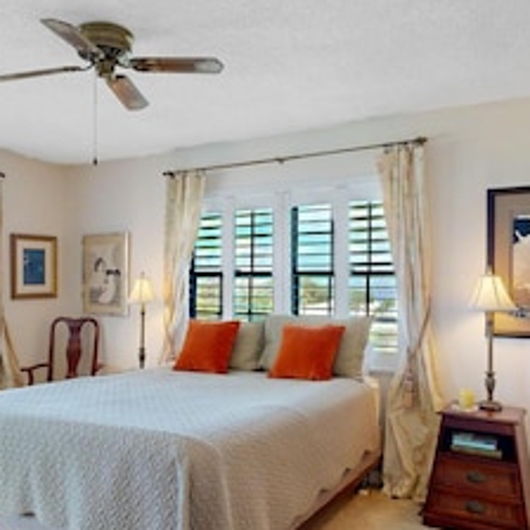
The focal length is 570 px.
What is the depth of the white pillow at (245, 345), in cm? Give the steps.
Edge pixels: (254, 320), (242, 371)
Physical size ≈ 36.5 cm
Apparent size = √((254 − 242)² + (371 − 320)²) = 52 px
Distance = focal length × physical size ÷ apparent size = 570 × 36.5 ÷ 52 = 400.1 cm
